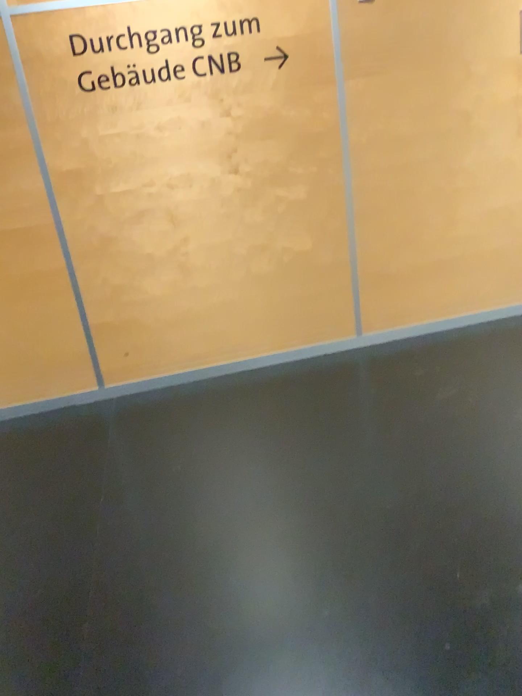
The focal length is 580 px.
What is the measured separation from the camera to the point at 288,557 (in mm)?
1985

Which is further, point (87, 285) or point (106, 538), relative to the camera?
point (87, 285)

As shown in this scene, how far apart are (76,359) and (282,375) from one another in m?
1.22

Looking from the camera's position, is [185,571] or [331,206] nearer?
[185,571]

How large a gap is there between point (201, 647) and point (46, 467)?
4.61ft

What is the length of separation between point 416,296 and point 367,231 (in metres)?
0.55

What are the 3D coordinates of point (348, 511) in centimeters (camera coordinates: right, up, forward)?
(33, -64, 217)

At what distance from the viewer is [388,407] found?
285 centimetres

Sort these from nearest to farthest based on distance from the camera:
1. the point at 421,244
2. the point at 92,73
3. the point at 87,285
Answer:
the point at 92,73 → the point at 87,285 → the point at 421,244

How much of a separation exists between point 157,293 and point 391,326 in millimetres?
1488

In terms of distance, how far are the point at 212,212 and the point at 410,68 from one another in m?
1.35

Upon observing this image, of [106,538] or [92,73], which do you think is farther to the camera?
[92,73]

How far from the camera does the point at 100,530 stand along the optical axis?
7.45 ft

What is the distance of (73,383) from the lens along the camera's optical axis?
3.45 m

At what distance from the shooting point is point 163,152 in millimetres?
3119

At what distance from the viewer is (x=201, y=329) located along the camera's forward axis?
3492mm

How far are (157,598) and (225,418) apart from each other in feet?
3.89

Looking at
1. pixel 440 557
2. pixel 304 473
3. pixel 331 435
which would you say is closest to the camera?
pixel 440 557

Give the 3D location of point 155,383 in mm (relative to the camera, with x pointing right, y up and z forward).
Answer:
(-631, -259, 3486)

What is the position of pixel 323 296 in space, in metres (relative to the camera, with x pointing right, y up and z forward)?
(0.39, 0.27, 3.56)

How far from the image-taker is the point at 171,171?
316 centimetres

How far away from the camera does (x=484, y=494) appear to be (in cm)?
215

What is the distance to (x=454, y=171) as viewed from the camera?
3449 millimetres
